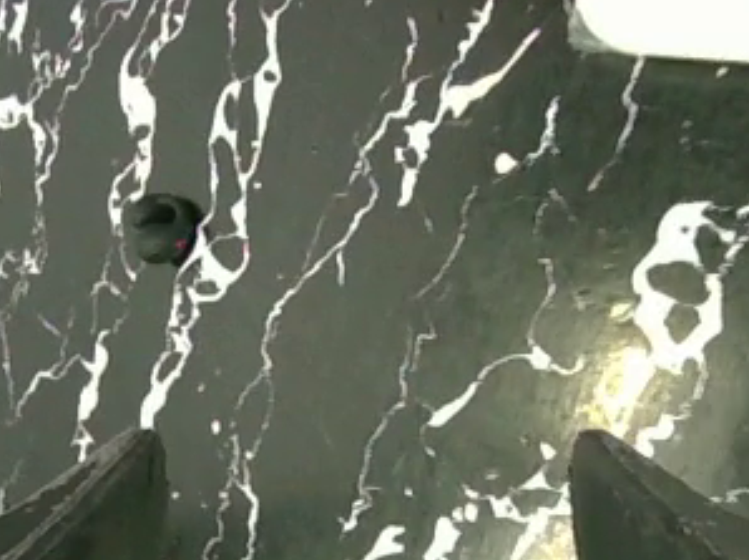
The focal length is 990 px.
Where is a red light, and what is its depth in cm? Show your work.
Position in the image: (162, 227)
Endpoints: (163, 194), (163, 264)
Apparent size = 264 - 194 = 70 px
Real size ≈ 2.6 cm
Distance = focal length · real size / apparent size = 990 · 2.6 / 70 = 36.8 cm
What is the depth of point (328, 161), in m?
0.320
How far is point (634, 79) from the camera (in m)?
0.266
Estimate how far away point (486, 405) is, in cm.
28.2
